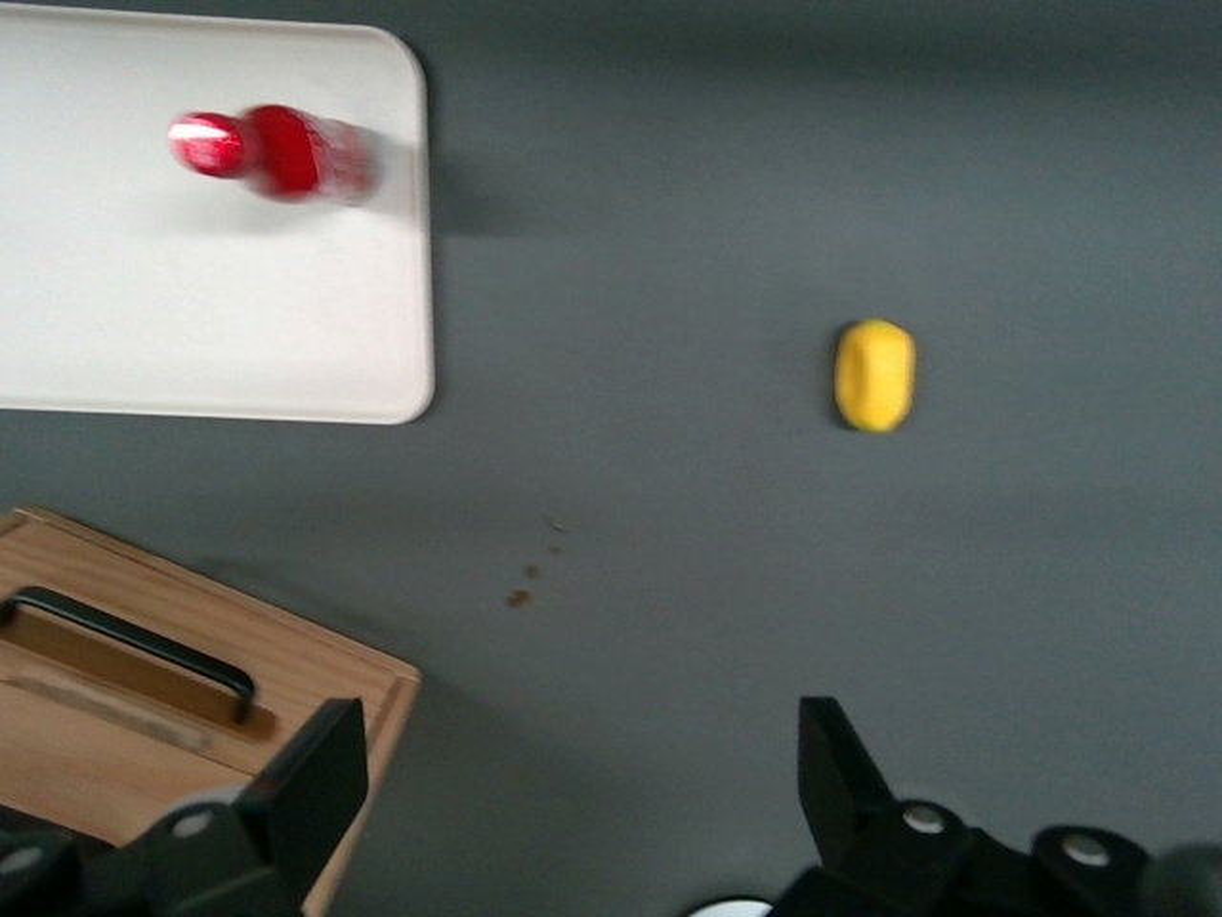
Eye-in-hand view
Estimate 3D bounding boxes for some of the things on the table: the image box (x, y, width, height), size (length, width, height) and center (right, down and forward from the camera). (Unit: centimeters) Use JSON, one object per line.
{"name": "yellow object", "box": [834, 319, 81, 113], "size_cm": [7.4, 4.7, 4.7], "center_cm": [19.0, -6.3, 53.4]}

